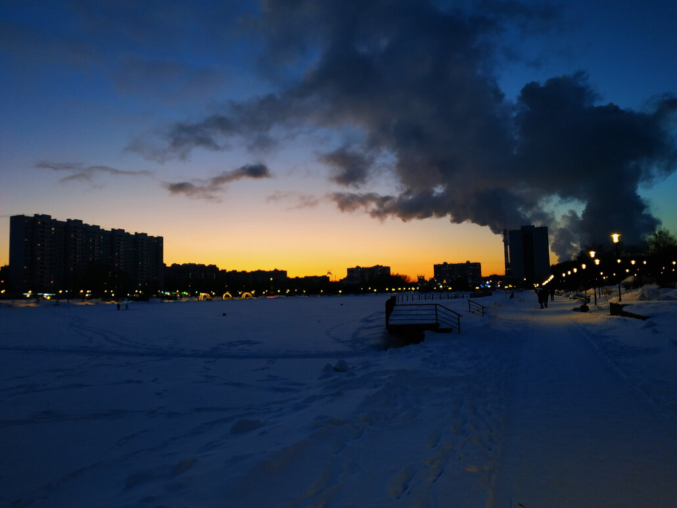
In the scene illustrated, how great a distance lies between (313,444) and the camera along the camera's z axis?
5446 mm

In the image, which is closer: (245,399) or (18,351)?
(245,399)

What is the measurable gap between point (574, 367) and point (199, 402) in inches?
371

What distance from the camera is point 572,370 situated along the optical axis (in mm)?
10107

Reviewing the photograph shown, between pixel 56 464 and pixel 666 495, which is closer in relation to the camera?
pixel 666 495

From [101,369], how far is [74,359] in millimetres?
3166

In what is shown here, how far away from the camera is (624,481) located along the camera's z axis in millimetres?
4157

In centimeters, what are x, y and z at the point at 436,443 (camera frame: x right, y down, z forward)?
(132, 255, 538)

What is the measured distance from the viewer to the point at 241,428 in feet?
21.7

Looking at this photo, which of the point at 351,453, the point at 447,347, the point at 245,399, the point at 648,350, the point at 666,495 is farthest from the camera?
the point at 447,347

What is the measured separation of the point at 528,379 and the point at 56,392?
38.2 ft

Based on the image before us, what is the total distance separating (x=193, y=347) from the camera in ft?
60.4

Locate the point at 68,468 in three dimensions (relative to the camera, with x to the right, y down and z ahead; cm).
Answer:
(-384, 307, 567)

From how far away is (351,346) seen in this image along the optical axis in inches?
728

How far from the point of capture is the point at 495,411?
266 inches

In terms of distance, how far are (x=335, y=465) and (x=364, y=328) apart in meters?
21.6

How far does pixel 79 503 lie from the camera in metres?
4.42

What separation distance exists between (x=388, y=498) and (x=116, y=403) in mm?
7648

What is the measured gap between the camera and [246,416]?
25.5 feet

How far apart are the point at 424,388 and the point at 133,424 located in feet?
19.4

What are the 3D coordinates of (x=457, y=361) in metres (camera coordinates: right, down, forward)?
(3.61, 3.26, 12.16)

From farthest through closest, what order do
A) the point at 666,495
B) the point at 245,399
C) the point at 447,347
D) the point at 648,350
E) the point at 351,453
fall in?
the point at 447,347, the point at 648,350, the point at 245,399, the point at 351,453, the point at 666,495

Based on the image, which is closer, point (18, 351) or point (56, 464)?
point (56, 464)
